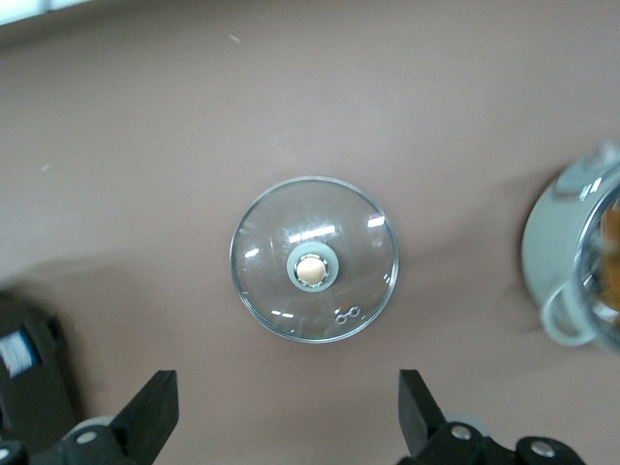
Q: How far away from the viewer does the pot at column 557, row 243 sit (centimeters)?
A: ~42.5 centimeters
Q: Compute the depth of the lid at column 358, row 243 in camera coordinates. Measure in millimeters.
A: ~526 millimeters
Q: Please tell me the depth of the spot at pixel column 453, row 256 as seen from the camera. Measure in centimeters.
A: ~52.0 centimeters
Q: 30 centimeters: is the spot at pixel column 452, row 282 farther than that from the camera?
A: yep
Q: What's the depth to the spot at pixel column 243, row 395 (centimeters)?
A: ~56.4 centimeters
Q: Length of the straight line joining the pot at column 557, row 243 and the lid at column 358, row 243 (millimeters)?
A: ~237 millimeters
